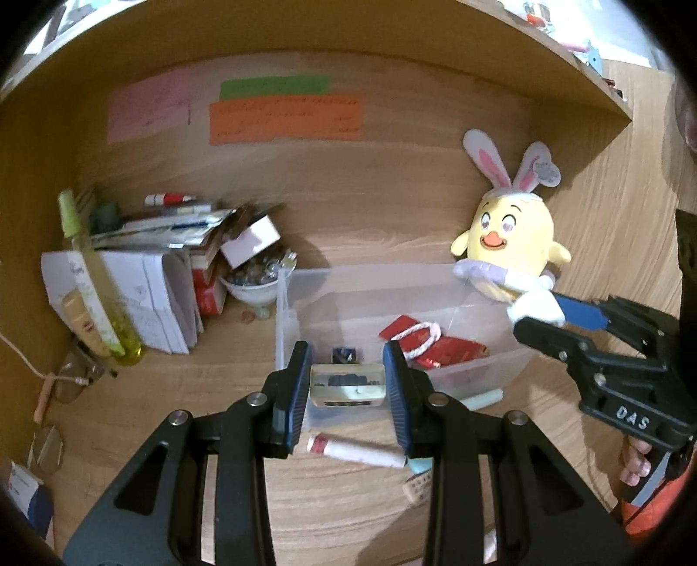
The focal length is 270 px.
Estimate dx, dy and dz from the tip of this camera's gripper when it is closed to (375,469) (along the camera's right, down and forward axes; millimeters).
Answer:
(23, 125, 57)

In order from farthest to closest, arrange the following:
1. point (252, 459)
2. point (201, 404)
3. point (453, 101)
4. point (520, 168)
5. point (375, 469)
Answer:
point (520, 168), point (453, 101), point (201, 404), point (375, 469), point (252, 459)

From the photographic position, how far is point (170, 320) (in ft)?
0.787

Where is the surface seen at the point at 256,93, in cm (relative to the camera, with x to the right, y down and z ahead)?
(-12.0, -24.5, 27.1)

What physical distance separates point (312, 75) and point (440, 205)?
287 mm

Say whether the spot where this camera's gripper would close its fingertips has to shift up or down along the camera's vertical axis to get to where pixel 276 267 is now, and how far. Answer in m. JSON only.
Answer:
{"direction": "up", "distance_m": 0.054}

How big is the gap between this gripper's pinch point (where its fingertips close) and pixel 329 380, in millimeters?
19

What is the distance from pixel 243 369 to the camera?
268 millimetres

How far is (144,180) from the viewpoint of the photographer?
287mm

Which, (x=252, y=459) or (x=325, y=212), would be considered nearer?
(x=252, y=459)

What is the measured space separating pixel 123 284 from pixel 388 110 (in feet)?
1.313

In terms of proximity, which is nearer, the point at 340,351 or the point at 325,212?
the point at 340,351

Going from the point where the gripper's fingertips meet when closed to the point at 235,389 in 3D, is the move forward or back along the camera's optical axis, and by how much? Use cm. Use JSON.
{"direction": "forward", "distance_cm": 11.4}

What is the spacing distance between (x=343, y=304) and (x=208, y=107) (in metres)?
0.323

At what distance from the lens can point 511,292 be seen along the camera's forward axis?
1.095 feet

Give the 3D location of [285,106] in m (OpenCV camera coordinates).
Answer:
(-0.083, -0.230, 0.291)

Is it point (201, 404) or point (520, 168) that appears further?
point (520, 168)

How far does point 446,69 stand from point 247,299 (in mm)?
438

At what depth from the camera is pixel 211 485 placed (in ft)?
0.509

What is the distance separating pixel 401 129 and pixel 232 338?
1.200 feet

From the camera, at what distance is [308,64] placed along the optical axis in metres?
0.262

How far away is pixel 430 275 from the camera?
13.25 inches

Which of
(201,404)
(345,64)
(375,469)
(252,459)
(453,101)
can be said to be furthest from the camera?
(453,101)

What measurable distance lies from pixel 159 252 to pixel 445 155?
16.11 inches

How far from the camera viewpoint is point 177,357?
0.266m

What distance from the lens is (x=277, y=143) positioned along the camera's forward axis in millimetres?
318

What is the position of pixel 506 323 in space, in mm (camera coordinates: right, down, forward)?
(190, 50, 279)
